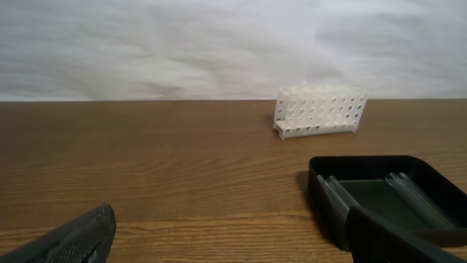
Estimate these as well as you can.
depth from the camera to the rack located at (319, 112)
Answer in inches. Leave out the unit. 18.1
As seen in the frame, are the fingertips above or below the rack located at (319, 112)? below
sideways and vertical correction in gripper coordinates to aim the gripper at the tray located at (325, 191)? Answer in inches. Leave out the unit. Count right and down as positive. 4.6, 4.9
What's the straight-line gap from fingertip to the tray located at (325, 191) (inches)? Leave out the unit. 9.3
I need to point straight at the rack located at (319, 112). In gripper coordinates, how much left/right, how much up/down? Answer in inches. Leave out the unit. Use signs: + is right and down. 6.5, 3.7
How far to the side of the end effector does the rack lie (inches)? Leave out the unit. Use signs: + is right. 6.5
